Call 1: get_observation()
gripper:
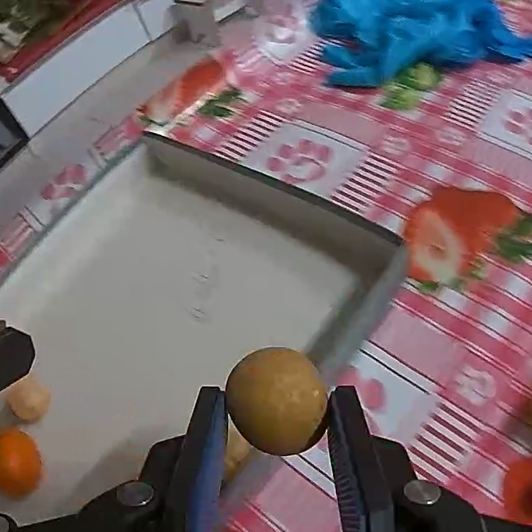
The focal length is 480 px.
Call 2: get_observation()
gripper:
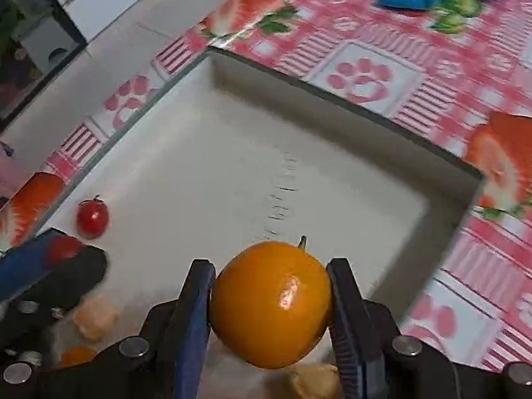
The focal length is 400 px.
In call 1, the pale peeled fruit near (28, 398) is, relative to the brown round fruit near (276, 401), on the left.
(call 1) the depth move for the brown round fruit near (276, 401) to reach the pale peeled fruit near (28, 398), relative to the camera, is farther
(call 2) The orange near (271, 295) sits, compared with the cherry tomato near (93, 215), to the right in the photo.
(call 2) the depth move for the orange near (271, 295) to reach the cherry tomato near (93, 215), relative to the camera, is farther
